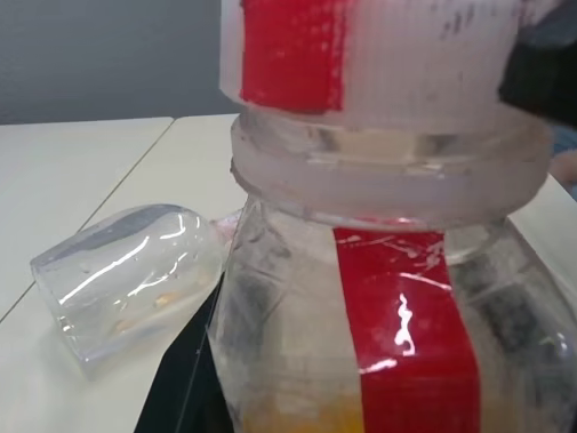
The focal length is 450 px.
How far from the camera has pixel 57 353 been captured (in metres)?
0.26

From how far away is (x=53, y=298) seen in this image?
0.713 feet

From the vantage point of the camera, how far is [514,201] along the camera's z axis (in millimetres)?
63

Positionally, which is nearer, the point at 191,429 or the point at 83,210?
the point at 191,429

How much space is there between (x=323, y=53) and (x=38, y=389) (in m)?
0.25

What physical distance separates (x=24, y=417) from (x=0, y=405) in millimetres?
19

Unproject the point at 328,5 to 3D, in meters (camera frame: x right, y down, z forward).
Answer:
(0.005, -0.027, 0.057)

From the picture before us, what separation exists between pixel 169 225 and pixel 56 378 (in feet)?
0.32

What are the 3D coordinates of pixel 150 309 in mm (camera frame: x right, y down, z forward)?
(-77, 52, 257)

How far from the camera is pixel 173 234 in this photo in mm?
253

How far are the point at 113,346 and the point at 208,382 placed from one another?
0.21 m

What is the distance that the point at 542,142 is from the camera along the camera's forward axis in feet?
0.19

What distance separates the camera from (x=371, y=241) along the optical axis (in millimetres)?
60

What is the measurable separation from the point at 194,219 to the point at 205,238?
0.01m

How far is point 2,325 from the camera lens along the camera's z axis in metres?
0.28

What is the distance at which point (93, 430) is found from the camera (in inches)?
8.37

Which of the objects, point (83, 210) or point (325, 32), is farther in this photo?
point (83, 210)

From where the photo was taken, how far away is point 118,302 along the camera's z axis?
0.795ft

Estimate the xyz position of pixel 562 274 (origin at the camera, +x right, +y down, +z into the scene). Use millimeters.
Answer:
(172, 37, 272)

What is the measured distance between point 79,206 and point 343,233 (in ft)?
1.33
